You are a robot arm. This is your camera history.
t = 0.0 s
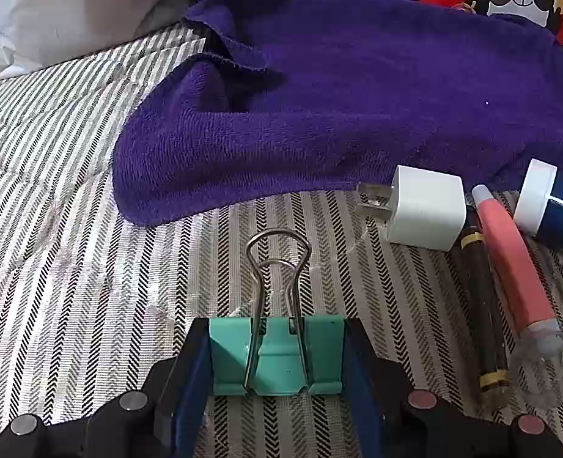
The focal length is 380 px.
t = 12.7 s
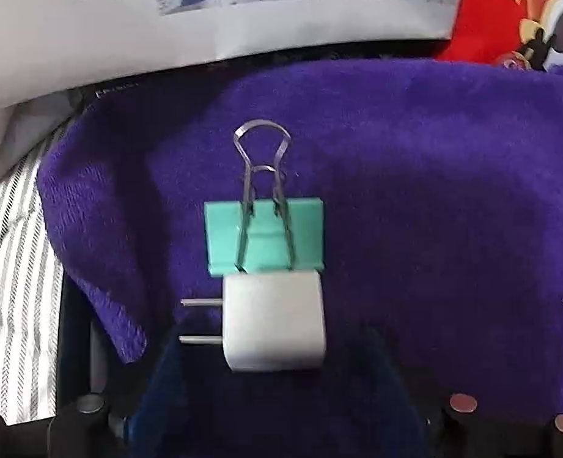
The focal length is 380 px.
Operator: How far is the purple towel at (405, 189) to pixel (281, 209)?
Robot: 2.6 in
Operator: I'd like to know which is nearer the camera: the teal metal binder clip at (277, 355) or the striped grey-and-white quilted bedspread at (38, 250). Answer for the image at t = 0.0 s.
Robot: the teal metal binder clip
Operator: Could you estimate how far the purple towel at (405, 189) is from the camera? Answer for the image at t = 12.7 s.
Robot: 6.4 in
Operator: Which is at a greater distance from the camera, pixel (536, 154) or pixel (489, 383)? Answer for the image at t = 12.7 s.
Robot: pixel (536, 154)
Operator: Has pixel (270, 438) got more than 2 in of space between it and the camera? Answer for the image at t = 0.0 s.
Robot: yep
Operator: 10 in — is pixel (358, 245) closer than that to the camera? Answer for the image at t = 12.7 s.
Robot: yep
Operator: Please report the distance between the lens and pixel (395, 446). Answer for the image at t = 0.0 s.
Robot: 2.5 in
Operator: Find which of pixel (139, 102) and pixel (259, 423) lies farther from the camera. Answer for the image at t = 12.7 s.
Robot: pixel (139, 102)
